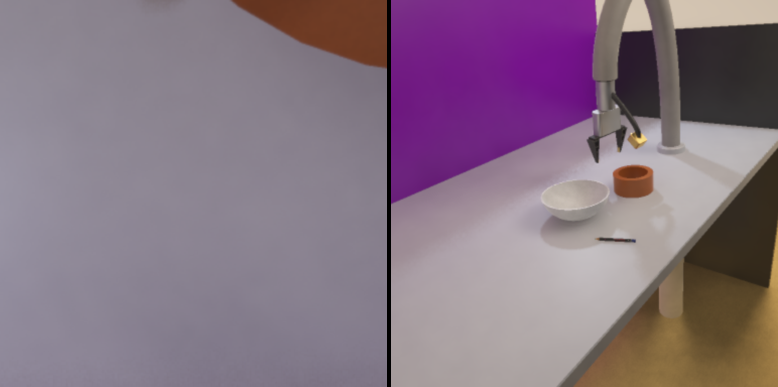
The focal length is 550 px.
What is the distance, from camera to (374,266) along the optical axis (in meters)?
0.162

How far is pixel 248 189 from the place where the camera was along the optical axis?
0.143 m

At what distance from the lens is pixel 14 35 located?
11.6 centimetres

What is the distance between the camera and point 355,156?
13.7 cm

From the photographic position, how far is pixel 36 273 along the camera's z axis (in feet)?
0.534

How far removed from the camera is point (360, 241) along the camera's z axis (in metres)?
0.155

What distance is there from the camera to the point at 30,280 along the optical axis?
164 millimetres

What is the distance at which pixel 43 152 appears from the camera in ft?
0.442
